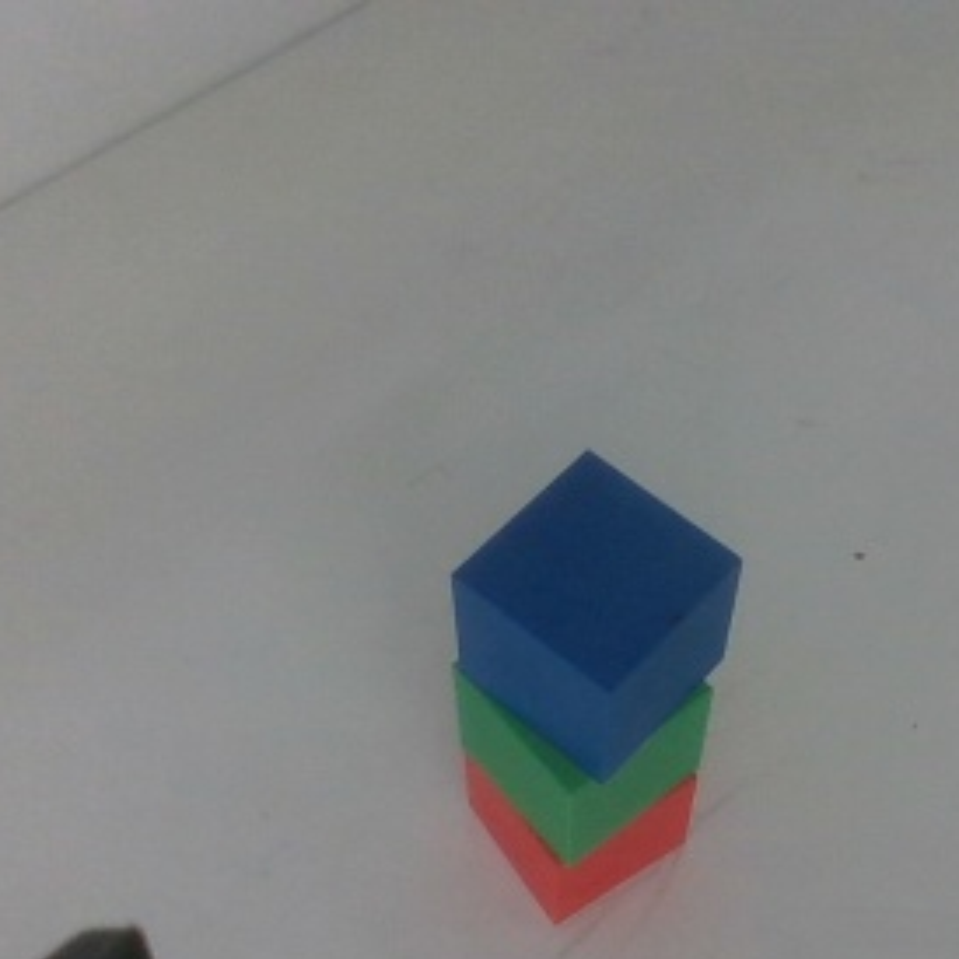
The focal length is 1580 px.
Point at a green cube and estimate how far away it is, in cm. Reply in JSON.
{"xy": [575, 806], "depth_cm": 41.1}
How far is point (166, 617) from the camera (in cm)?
56.1
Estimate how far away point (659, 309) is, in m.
0.645
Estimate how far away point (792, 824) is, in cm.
51.4
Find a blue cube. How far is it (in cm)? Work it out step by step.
Location: (596, 582)
Edge pixels: (511, 708), (674, 511)
Span in the image = √((674 − 511)² + (708 − 511)²) = 256 px
True span ≈ 6.5 cm
Depth = focal length × true span / span in the image = 1580 × 6.5 / 256 = 40.1 cm
